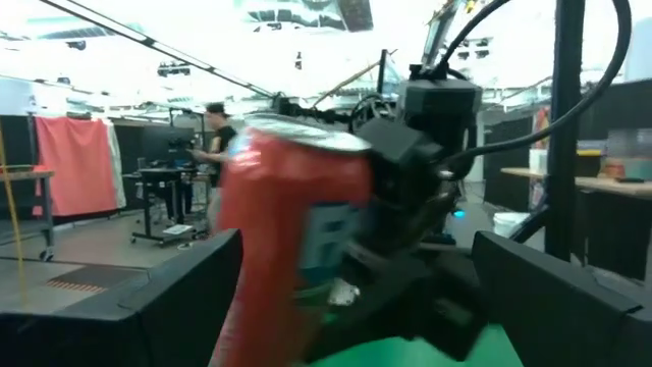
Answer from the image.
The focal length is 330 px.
What is the distance between pixel (235, 90) and pixel (115, 273), measured point to point, in metres? -> 3.24 metres.
What is the distance between pixel (0, 189) and pixel (510, 291), measured point to point, in metres? -> 4.63 metres.
What is the distance between pixel (184, 206) and pixel (56, 104), measured point to point, in metres? -> 2.20 metres.
How far from the camera would you say pixel (0, 247) is, in metres? -> 3.38 metres.
depth of pixel (184, 206)
Report lengths in metres. -> 4.43 metres.
Is the distance from the camera to pixel (56, 104) smaller than the distance from the camera to pixel (115, 273)? Write 1 for yes and 0 for no. -> 0
Guess how far pixel (235, 90) is from the lens. Report lengths in metres. -> 5.23 metres.
